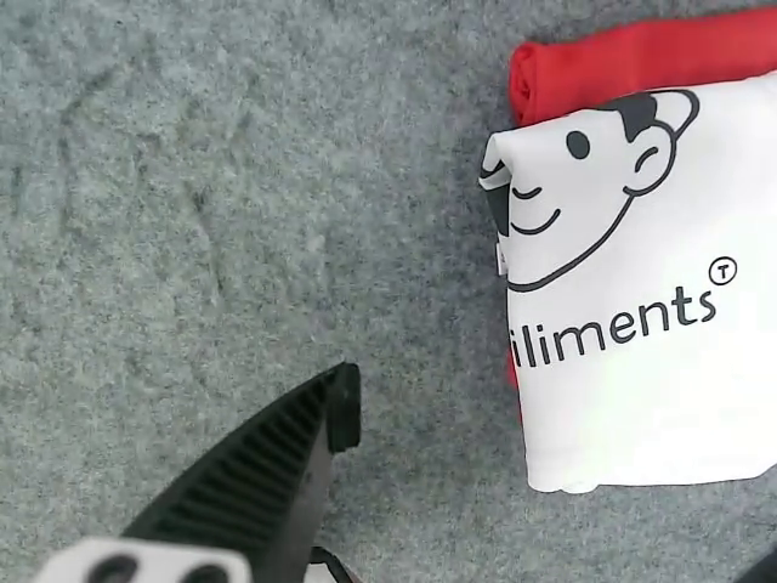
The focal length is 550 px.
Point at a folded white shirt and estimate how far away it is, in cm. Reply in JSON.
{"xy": [631, 304], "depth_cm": 22.3}
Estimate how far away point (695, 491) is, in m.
0.286
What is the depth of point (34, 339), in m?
0.248
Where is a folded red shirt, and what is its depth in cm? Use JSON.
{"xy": [608, 61], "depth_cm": 22.5}
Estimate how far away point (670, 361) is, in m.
0.230
